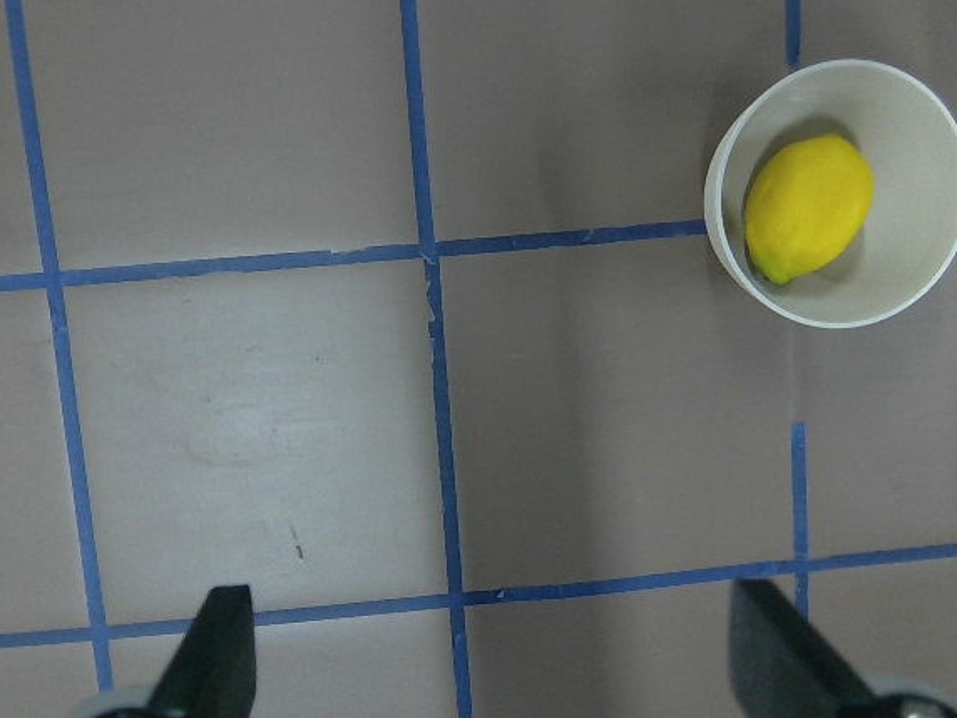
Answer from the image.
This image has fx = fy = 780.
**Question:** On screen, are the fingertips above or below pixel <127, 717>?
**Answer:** above

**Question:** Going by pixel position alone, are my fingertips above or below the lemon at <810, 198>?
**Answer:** below

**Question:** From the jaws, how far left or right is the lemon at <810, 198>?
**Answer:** right by 20.6 centimetres

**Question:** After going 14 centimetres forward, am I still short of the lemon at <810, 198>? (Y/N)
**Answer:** Y

